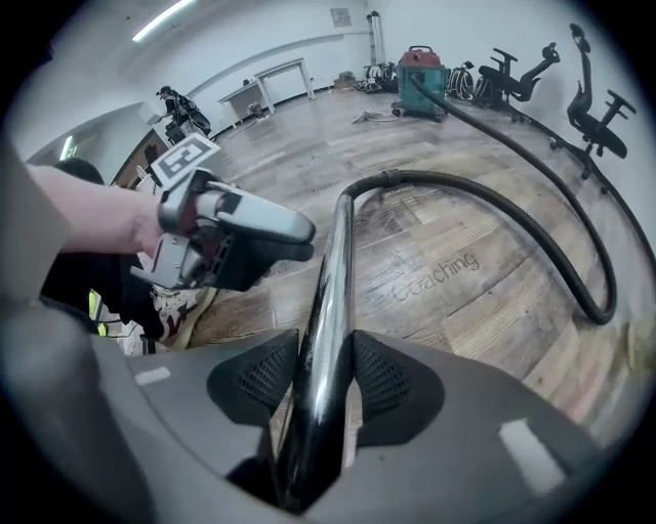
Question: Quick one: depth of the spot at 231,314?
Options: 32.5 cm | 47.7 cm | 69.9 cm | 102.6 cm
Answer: 32.5 cm

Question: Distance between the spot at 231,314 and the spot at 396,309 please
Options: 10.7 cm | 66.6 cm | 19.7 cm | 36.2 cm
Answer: 36.2 cm

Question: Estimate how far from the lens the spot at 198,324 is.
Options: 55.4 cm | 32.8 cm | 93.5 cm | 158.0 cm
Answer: 32.8 cm

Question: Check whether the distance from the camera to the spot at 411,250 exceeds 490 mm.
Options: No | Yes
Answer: No

